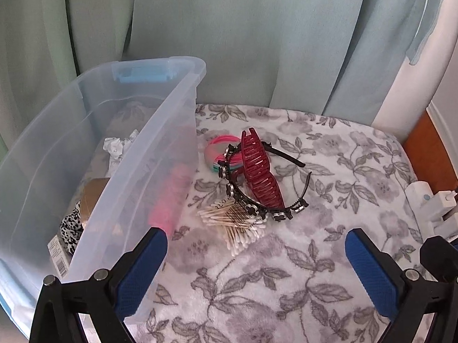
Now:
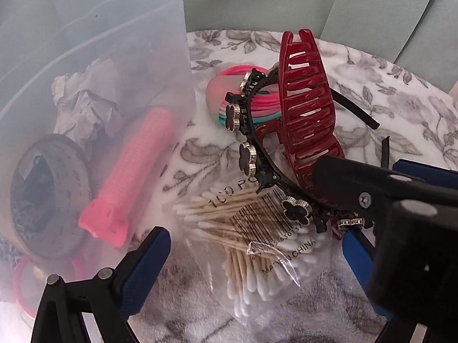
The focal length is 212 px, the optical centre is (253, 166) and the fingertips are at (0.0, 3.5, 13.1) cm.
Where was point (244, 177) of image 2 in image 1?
[228, 196]
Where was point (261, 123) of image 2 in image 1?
[235, 169]
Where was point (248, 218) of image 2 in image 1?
[233, 212]
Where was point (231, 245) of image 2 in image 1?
[226, 224]
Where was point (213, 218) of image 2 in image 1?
[217, 214]
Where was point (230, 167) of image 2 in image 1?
[221, 192]
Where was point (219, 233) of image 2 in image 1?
[220, 220]
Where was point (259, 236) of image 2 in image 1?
[239, 218]
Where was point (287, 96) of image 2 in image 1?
[245, 158]
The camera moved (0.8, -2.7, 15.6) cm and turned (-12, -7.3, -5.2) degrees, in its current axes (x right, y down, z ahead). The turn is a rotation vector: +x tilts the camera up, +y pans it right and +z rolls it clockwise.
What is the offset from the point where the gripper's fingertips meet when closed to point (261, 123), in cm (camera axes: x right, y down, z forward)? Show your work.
Same point in image 1: (235, 169)
Lens distortion: small
Without the rotation = (235, 169) rotated by (12, 7.3, 5.2) degrees = (264, 124)
Disparity in x = 264 - 261 = 3 px, too small to triangulate
Depth by eye ≈ 13.9 cm
Right of the camera = (x - centre x) · depth / focal length = (261 - 253) · 13.9 / 212 = 0.5 cm
Down from the camera = (y - centre y) · depth / focal length = (123 - 166) · 13.9 / 212 = -2.8 cm
Offset = (right, down, depth) - fingertips = (0.5, -2.8, 13.9) - (0.0, 3.5, 13.1) = (0.5, -6.3, 0.8) cm
Would the fingertips close on that exact spot? no
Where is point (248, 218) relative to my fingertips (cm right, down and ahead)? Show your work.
Same point in image 1: (233, 212)
Lens distortion: small
Without the rotation = (233, 212) rotated by (12, 7.3, 5.2) degrees = (258, 166)
Disparity in y = 166 - 218 = -52 px
Pixels from centre = 166 - 166 = 0 px
Depth = (focal length · move down - pixels from centre · move ahead) / disparity = (212 · (-2.7) - 0 · 15.6) / (-52) = (-572.4 - 0) / (-52) = -572.4 / (-52) = 11.0 cm
Right of the camera = (x - centre x) · depth / focal length = (248 - 253) · 11.0 / 212 = -0.3 cm
Down from the camera = (y - centre y) · depth / focal length = (218 - 166) · 11.0 / 212 = 2.7 cm
Offset = (right, down, depth) - fingertips = (-0.3, 2.7, 11.0) - (0.0, 3.5, 13.1) = (-0.3, -0.8, -2.1) cm
Would the fingertips close on that exact spot? maybe
